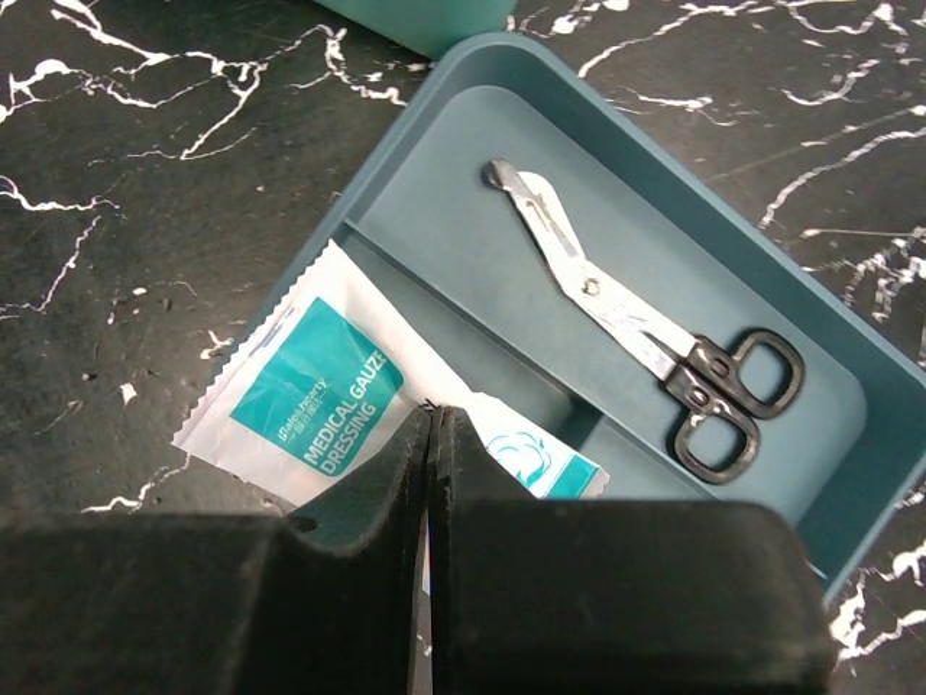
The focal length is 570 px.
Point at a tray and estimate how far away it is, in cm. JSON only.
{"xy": [442, 242], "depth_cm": 19.9}
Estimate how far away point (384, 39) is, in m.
0.192
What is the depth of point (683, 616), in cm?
3.0
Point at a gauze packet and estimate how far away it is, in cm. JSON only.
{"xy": [310, 397], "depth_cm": 14.1}
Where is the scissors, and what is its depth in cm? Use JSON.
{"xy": [696, 369], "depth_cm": 21.1}
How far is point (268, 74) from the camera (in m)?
0.188
